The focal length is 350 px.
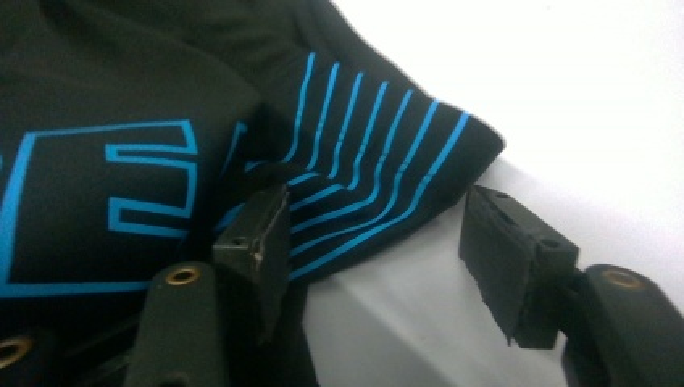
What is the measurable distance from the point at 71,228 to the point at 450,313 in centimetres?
11.1

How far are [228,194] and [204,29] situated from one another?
94 millimetres

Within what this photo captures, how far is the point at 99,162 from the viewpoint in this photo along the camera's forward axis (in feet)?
0.281

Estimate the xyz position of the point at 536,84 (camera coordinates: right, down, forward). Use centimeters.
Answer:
(7.7, -4.3, 13.8)

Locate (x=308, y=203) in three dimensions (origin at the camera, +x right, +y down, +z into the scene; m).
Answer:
(-0.011, 0.004, 0.119)

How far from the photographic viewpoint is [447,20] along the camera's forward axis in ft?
0.529

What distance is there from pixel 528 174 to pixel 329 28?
4.11 inches

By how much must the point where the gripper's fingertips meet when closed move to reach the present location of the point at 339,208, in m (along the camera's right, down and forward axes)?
(-0.009, -0.001, 0.005)

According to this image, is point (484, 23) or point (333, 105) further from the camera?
point (484, 23)

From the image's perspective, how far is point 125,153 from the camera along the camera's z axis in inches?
3.92

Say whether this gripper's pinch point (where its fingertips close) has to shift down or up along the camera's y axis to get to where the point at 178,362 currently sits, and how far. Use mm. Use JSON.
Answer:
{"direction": "down", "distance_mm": 17}

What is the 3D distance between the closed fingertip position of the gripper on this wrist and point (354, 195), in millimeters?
9

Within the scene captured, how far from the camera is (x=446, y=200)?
4.26 inches

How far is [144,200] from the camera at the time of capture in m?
0.090

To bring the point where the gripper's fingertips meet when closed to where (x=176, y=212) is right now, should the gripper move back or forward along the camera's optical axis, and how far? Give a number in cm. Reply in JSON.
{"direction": "back", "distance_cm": 1.9}

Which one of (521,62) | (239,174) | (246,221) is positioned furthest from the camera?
(521,62)

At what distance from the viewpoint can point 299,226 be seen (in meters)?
0.116

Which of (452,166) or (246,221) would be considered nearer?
(246,221)

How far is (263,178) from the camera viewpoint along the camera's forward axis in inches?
4.88

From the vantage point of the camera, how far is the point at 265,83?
0.468ft

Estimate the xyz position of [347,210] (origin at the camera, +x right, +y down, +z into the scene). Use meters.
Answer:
(0.002, 0.006, 0.116)

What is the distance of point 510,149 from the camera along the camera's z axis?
11.5cm

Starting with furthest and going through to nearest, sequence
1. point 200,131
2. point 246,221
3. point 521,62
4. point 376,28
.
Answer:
point 376,28
point 521,62
point 200,131
point 246,221

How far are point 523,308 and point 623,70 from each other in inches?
4.71

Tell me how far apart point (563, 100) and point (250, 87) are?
0.120 meters

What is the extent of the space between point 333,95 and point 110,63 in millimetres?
101
